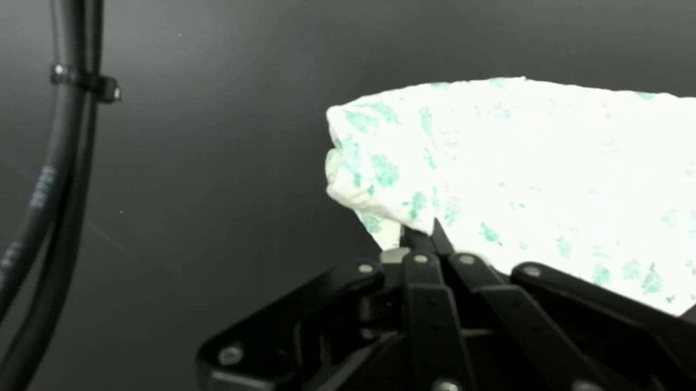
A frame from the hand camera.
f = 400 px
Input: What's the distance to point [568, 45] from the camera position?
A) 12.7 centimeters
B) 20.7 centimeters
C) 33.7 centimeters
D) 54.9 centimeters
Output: B
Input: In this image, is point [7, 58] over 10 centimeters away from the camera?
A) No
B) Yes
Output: B
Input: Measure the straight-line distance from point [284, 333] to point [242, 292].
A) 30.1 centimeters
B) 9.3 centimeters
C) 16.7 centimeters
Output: C
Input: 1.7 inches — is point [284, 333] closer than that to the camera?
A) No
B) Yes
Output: A
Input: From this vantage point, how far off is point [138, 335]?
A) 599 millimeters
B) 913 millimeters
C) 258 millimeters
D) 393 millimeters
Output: C
